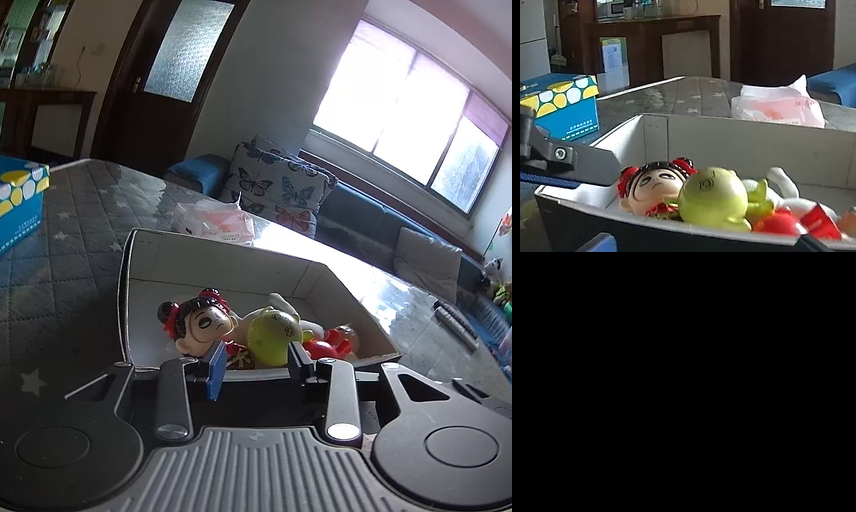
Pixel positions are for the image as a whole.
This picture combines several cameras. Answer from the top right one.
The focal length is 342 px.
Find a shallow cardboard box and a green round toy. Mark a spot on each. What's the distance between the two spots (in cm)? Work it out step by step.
Shallow cardboard box: pixel (765, 151), depth ≈ 36.3 cm
Green round toy: pixel (712, 198), depth ≈ 22.0 cm
Gap in the image plane ≈ 6.8 cm
Depth gap = 36.3 - 22.0 = 14.3 cm
Total distance = sqrt(gap in the image plane^2 + depth gap^2) = sqrt(6.8^2 + 14.3^2) = 15.8 cm
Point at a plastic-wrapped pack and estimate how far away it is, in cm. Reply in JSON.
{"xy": [779, 105], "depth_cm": 45.2}
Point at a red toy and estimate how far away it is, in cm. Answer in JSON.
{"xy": [780, 224], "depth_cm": 21.4}
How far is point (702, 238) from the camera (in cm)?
19.2
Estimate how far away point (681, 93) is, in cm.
74.0
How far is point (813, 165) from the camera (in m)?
0.35
